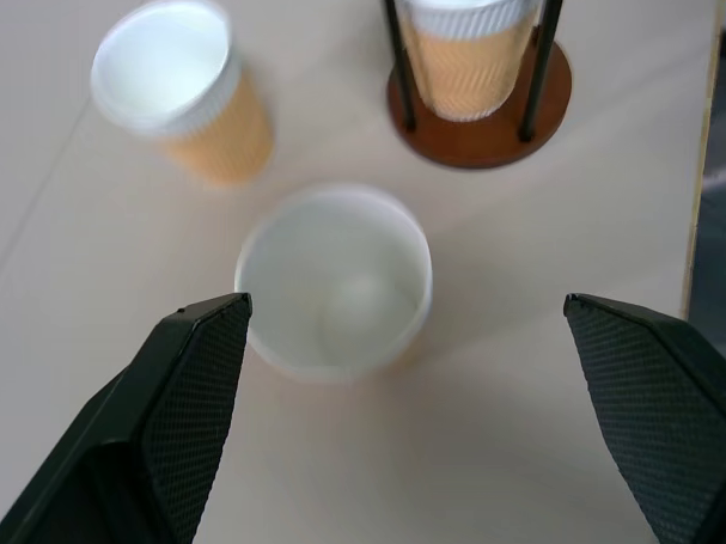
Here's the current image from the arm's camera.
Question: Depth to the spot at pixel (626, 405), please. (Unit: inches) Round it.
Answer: 3 in.

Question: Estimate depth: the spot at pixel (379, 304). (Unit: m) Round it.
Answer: 0.26 m.

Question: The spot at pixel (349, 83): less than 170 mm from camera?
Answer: No.

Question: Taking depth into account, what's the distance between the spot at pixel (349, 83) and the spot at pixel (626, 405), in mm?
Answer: 277 mm.

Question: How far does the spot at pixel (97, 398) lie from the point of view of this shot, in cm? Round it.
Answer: 6 cm.

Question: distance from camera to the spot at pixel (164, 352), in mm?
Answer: 70 mm.

